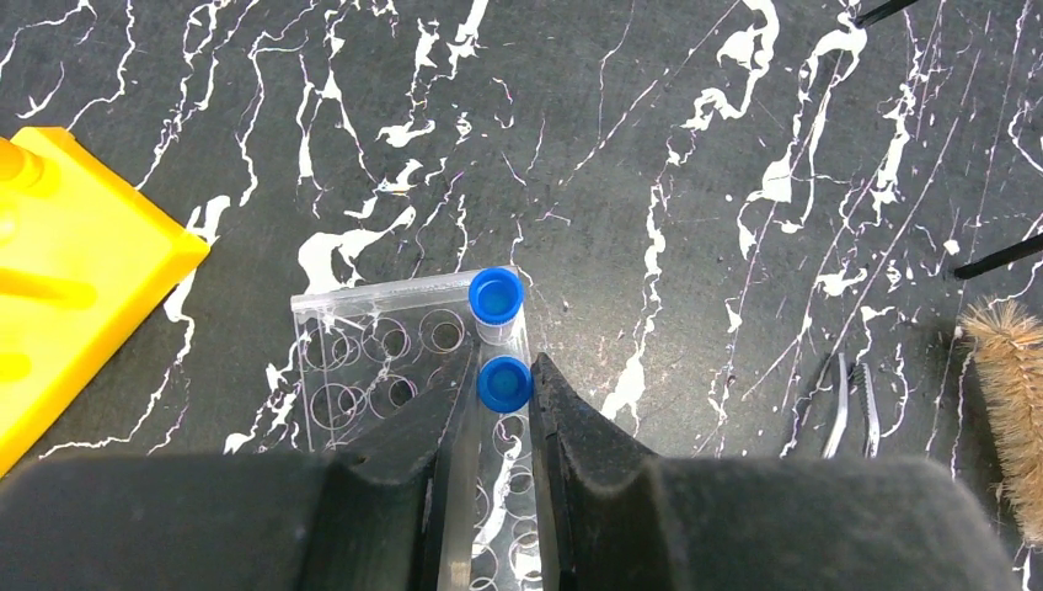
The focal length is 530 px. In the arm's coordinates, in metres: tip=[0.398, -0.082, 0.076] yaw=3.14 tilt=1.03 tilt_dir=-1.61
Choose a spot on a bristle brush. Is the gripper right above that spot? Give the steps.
Bristle brush: at (1005, 329)
Where the gripper would land: (503, 364)
Error right in the picture ~ 0.193 m
Error up in the picture ~ 0.014 m
Picture right, in the arm's axes = (cos(yaw), sin(yaw)) = (cos(3.14), sin(3.14)) = (-1.000, 0.002)
Picture up, in the arm's axes = (-sin(yaw), cos(yaw)) = (-0.002, -1.000)
Move = error right * picture right + error up * picture up = 0.193 * (-1.000, 0.002) + 0.014 * (-0.002, -1.000) = (-0.193, -0.014) m
New position = tip + move = (0.398, -0.082) + (-0.193, -0.014) = (0.205, -0.096) m
Length of the move = sqrt((-0.193)**2 + (-0.014)**2) = 0.194 m
Lined up (within 0.02 m)? 0.194 >= 0.02, so no
